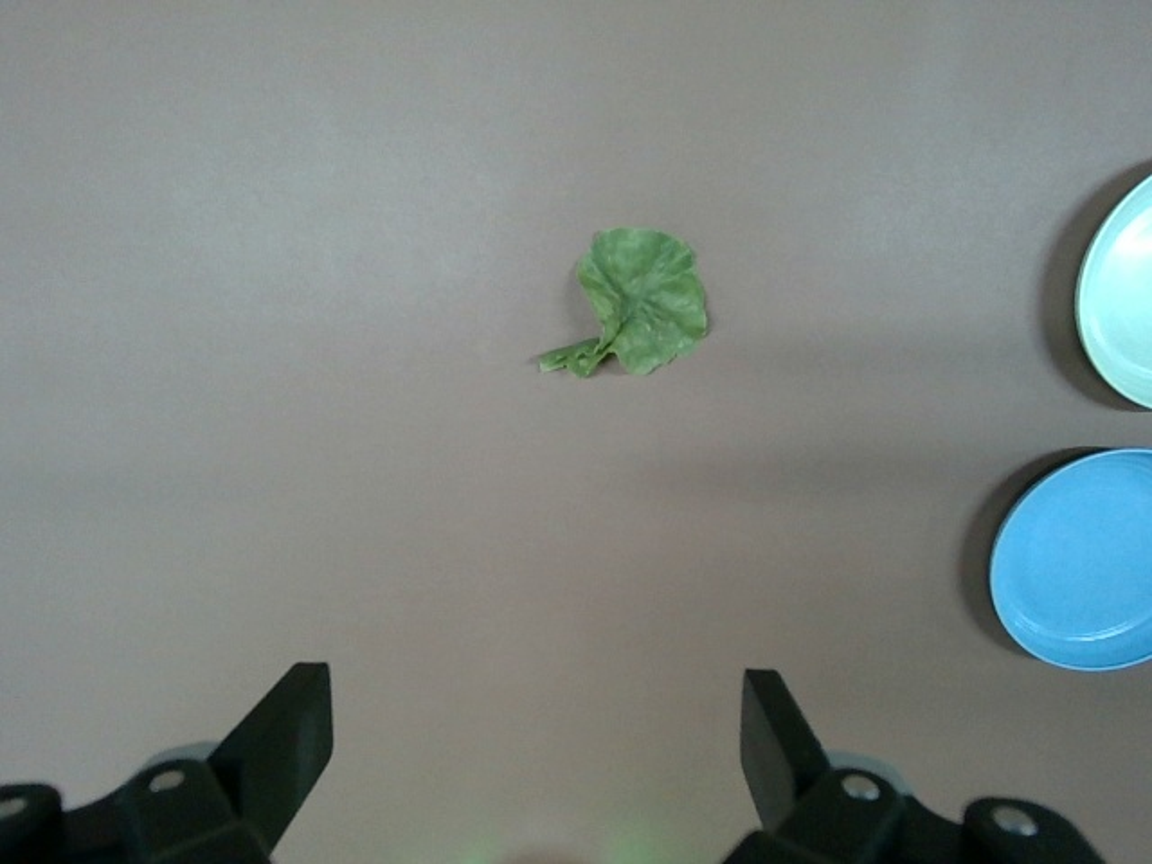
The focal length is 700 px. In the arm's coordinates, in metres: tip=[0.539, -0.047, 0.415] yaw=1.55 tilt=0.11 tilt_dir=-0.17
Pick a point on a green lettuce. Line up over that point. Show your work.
Green lettuce: pixel (634, 306)
Where the gripper would land: (577, 416)
Offset right in the picture ≈ 0.046 m
Offset up in the picture ≈ 0.088 m
Picture right, in the arm's axes = (cos(yaw), sin(yaw)) = (cos(1.55), sin(1.55)) = (0.021, 1.000)
Picture up, in the arm's axes = (-sin(yaw), cos(yaw)) = (-1.000, 0.021)
Move = offset right × picture right + offset up × picture up = 0.046 × (0.021, 1.000) + 0.088 × (-1.000, 0.021) = (-0.087, 0.048) m
Target = tip + move = (0.539, -0.047) + (-0.087, 0.048) = (0.452, 0.001) m
Length of the move = √((-0.087)² + 0.048²) = 0.099 m
Lined up already (within 0.02 m)? 0.099 ≥ 0.02, so no
